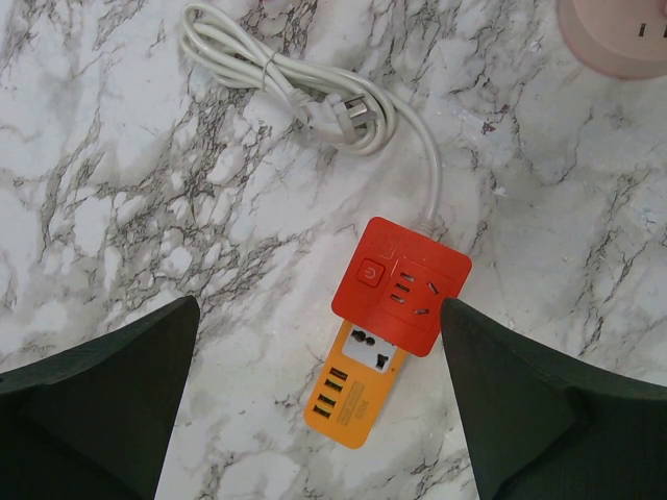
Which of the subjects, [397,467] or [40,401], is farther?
[397,467]

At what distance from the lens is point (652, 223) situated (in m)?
0.267

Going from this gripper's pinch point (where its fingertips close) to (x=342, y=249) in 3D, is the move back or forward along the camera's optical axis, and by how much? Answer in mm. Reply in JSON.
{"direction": "forward", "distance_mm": 169}

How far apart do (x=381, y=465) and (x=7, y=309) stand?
0.388m

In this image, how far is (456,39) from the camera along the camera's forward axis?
0.292m

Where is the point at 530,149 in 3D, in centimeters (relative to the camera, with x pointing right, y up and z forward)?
(13.5, 7.4, 28.3)

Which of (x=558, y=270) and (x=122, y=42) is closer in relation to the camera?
(x=558, y=270)

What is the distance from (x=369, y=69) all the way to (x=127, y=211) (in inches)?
9.53

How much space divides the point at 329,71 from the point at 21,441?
0.285m

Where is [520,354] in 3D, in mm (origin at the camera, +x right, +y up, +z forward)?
(41, -22, 91)

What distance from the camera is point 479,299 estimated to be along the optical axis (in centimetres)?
29.5

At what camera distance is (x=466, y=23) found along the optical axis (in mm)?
290

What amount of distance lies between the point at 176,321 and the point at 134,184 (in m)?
0.279

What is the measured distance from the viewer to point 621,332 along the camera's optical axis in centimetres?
27.4

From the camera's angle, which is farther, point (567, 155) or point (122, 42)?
point (122, 42)

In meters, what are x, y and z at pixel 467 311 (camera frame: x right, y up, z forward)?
(0.040, -0.018, 0.126)

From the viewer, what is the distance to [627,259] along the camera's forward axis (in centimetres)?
27.1

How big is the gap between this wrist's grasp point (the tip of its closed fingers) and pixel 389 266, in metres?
0.079

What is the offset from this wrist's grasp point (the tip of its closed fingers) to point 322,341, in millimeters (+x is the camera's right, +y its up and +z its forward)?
(-5, -49, 175)

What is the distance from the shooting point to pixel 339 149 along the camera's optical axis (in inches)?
12.40

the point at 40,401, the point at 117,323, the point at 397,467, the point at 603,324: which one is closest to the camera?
the point at 40,401

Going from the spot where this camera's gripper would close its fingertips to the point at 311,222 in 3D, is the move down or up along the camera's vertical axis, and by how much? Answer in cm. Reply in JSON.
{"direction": "up", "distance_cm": 4.5}

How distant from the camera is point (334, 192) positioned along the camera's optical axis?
0.318 m

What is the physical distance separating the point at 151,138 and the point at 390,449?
327 mm

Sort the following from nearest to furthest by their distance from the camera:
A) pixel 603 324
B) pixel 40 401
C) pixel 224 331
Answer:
pixel 40 401 < pixel 603 324 < pixel 224 331

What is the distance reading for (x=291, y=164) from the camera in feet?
1.067

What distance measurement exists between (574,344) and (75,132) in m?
0.453
